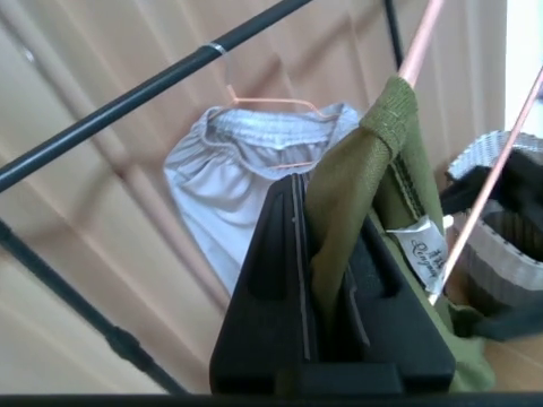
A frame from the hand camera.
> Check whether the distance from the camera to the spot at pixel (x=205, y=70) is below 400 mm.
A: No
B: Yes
A
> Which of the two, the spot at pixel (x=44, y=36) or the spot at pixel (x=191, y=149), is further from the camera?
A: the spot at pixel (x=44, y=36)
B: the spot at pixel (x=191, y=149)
B
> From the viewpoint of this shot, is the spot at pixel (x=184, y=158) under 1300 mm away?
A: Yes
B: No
A
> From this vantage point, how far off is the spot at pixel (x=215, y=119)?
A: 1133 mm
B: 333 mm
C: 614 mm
C
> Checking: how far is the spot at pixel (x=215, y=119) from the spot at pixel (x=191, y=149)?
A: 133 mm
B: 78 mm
B
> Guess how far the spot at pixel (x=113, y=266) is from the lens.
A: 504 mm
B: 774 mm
B
